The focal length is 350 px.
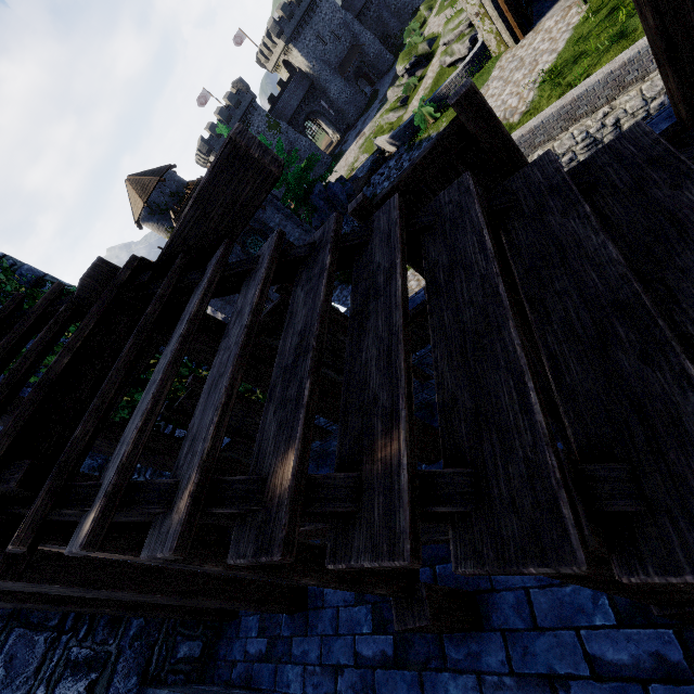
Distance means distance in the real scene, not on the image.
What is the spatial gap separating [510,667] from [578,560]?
10.4 ft

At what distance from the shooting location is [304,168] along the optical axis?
24328 mm

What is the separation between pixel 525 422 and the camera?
0.99 meters

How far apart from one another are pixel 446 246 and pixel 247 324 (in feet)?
3.41

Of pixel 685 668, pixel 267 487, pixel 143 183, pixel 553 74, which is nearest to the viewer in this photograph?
pixel 267 487

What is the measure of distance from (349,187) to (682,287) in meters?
24.4

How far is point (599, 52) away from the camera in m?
12.7

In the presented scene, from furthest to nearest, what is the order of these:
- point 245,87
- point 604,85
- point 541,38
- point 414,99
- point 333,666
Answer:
point 245,87 → point 414,99 → point 541,38 → point 604,85 → point 333,666

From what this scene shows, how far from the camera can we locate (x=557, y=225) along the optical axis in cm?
147

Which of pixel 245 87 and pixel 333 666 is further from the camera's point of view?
pixel 245 87

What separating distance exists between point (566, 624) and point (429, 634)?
1361mm

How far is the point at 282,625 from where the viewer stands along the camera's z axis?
16.5 feet

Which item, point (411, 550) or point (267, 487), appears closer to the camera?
point (411, 550)

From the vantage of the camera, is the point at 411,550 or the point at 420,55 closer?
the point at 411,550

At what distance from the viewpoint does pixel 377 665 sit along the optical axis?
147 inches

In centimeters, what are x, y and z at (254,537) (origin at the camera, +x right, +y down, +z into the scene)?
(-30, 62, 113)

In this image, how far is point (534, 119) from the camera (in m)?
13.6

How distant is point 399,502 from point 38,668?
22.8ft

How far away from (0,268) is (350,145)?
176ft

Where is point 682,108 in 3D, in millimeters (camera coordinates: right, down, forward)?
(2080, -1475, 2150)

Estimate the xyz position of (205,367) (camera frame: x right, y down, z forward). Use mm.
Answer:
(-3352, 475, 8219)

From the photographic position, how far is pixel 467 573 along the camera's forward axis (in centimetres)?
93

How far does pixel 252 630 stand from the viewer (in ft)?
18.0
